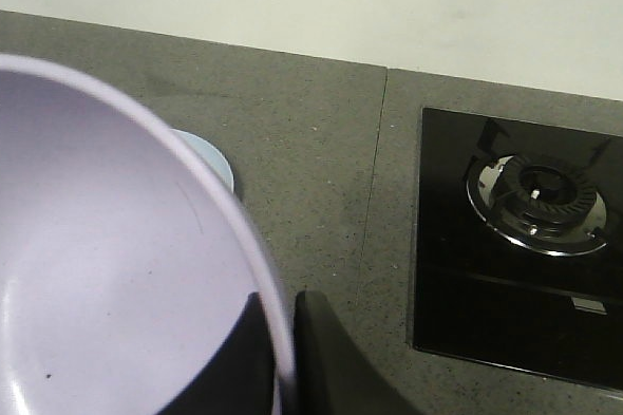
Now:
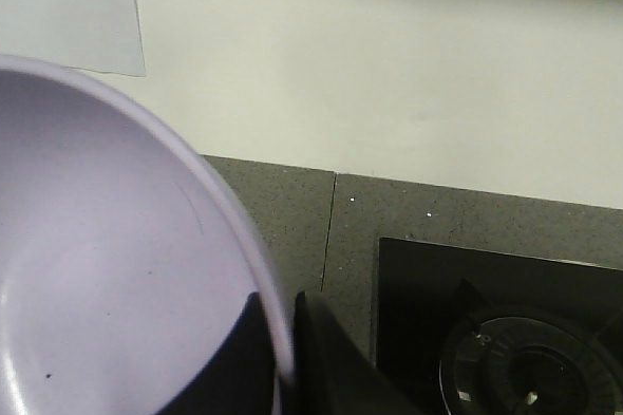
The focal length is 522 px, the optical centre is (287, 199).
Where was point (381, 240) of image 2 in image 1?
[424, 111]
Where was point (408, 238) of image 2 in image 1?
[445, 108]
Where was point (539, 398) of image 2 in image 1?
[540, 193]
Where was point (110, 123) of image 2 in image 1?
moved
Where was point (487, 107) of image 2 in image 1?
[512, 5]
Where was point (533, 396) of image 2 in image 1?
[536, 192]
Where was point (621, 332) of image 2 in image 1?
[607, 169]
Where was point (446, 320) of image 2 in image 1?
[473, 156]
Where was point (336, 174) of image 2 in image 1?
[387, 68]
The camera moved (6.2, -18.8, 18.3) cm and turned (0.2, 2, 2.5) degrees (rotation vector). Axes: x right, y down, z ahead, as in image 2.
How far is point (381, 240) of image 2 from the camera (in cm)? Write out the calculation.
Same point in image 1: (424, 111)
Lens distortion: small
Without the rotation = (424, 111) rotated by (-0.2, -2, -2.5) degrees = (401, 108)
Shift in y = 108 - 240 = -132 px
Pixels from centre = 108 - 199 = -91 px
Depth = (focal length * move down - pixels from centre * move ahead) / shift = (522 * (-18.8) - (-91) * 18.3) / (-132) = (-9813.6 - (-1665.3)) / (-132) = -8148.3 / (-132) = 61.7 cm
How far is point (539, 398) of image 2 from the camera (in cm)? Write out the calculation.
Same point in image 1: (540, 193)
Lens distortion: small
Without the rotation = (540, 193) rotated by (-0.2, -2, -2.5) degrees = (517, 184)
Shift in y = 184 - 398 = -214 px
Pixels from centre = 184 - 199 = -15 px
Depth = (focal length * move down - pixels from centre * move ahead) / shift = (522 * (-18.8) - (-15) * 18.3) / (-214) = (-9813.6 - (-274.5)) / (-214) = -9539.1 / (-214) = 44.6 cm
